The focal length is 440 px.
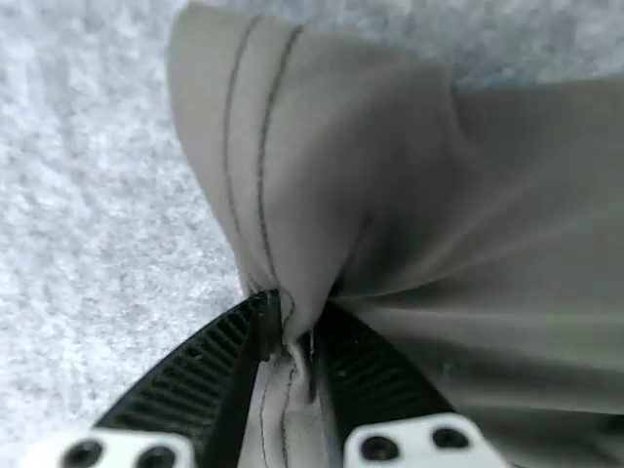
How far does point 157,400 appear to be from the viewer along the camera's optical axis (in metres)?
0.086

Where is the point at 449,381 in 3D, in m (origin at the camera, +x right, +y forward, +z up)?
(0.044, 0.132, -0.045)

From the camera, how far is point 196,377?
9.1 cm

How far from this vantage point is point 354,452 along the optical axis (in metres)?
0.072

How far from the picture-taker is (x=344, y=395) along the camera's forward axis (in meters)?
0.086

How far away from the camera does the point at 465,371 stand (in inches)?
5.18

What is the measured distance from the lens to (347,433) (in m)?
0.077

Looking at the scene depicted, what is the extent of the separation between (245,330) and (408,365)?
39 millimetres

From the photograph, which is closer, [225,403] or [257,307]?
[225,403]

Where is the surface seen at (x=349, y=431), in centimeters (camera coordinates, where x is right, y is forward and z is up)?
(0.9, 7.8, -3.5)

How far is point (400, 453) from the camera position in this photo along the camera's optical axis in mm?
72

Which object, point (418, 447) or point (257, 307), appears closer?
point (418, 447)

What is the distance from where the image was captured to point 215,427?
0.262 feet

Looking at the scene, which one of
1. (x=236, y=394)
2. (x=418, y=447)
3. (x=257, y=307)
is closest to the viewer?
(x=418, y=447)

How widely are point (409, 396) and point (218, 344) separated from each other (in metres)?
0.043

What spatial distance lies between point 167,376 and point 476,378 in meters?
0.090

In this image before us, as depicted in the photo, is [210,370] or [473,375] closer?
[210,370]

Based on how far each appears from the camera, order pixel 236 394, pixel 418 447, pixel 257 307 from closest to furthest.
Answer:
pixel 418 447 < pixel 236 394 < pixel 257 307

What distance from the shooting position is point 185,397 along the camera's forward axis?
8.6 centimetres

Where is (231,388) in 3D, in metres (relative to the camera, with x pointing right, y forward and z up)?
(-0.014, 0.090, -0.032)

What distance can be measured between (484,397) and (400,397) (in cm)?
6.2

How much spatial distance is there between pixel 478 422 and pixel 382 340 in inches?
2.30
